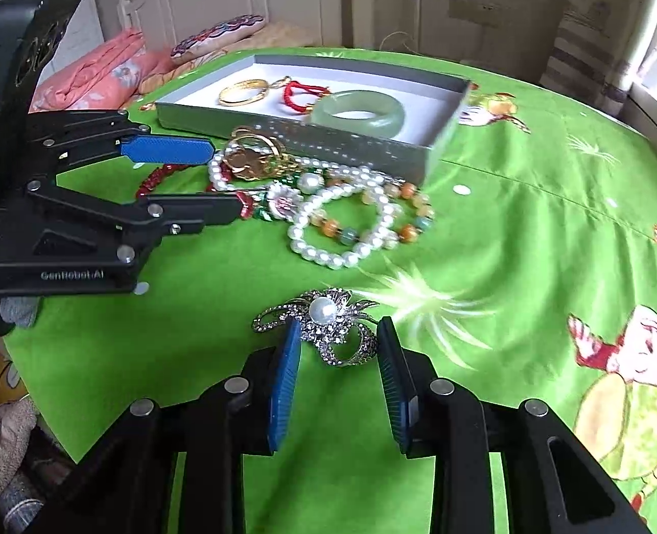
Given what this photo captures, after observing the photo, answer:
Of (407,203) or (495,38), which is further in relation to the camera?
(495,38)

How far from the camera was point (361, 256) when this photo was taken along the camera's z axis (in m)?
0.155

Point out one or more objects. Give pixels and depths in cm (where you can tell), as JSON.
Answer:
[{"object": "jade bangle", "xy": [360, 114]}, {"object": "silver pearl brooch", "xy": [325, 321], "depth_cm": 13.0}, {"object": "grey tray", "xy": [360, 145], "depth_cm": 18.8}]

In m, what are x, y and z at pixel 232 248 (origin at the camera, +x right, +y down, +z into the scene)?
(-0.055, -0.010, 0.174)

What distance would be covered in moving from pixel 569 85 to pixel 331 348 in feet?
2.743

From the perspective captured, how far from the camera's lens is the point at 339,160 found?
8.13 inches

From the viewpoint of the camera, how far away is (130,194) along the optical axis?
22.0cm

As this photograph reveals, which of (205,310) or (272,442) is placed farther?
(205,310)

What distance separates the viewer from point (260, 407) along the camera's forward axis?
0.074m

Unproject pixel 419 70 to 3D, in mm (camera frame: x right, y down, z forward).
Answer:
(95, -205, 274)

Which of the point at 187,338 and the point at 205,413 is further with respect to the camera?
the point at 187,338

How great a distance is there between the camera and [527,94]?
315 mm

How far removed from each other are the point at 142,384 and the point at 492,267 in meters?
0.186

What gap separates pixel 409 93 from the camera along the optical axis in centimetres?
29.3

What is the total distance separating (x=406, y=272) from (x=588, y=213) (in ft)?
0.514

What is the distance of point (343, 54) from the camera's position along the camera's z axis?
403mm

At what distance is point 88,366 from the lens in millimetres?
128

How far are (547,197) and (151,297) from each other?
264 mm
